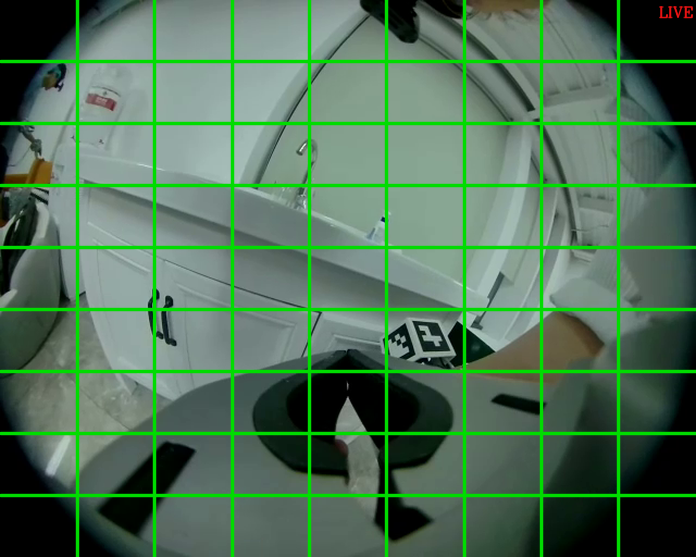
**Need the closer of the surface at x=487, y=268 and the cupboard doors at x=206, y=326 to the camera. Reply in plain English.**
When the surface at x=487, y=268 and the cupboard doors at x=206, y=326 are compared by distance to the camera, the closer is the cupboard doors at x=206, y=326.

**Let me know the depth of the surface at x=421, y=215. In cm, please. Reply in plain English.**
The surface at x=421, y=215 sits 92.1 centimeters from the camera.

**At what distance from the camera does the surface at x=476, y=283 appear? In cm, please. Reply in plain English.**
The surface at x=476, y=283 appears at a camera distance of 106.4 centimeters.

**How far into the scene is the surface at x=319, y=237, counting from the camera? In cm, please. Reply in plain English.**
In camera coordinates, the surface at x=319, y=237 has a depth of 20.1 centimeters.

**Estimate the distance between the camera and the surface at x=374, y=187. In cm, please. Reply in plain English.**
From the lens, the surface at x=374, y=187 is about 80.9 centimeters away.

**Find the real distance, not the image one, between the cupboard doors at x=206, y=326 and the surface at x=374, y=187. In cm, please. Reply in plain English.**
The real-world distance between the cupboard doors at x=206, y=326 and the surface at x=374, y=187 is approximately 90.0 centimeters.

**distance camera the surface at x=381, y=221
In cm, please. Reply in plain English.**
The distance between the lens and the surface at x=381, y=221 is 64.1 centimeters.

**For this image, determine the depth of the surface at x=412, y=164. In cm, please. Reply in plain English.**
The z-distance from the camera to the surface at x=412, y=164 is 80.8 centimeters.

